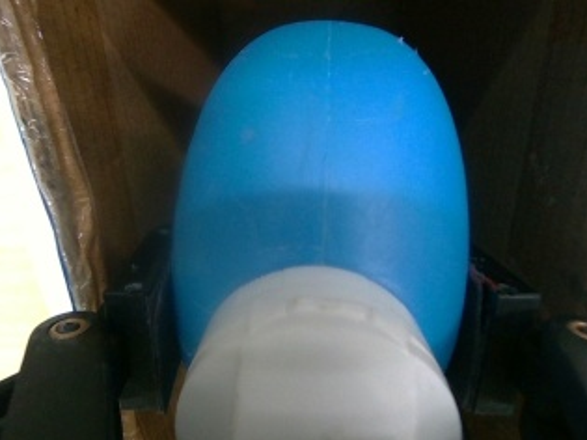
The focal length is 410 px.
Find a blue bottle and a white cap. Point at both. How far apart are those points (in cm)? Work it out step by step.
Blue bottle: at (321, 176), depth ≈ 7.0 cm
White cap: at (317, 364), depth ≈ 5.4 cm
Gap across the image ≈ 2.7 cm
Depth gap = 7.0 − 5.4 = 1.6 cm
Distance = √(gap across the image² + depth gap²) = √(2.7² + 1.6²) = 3.1 cm
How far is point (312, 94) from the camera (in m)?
0.073
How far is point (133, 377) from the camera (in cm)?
7.5
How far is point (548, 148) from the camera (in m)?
0.120
